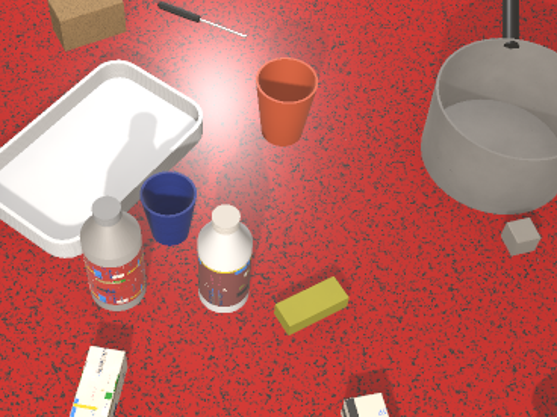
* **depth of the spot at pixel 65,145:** 120cm
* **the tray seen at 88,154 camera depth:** 119cm
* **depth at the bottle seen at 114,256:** 98cm
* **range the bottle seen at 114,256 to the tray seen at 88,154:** 26cm
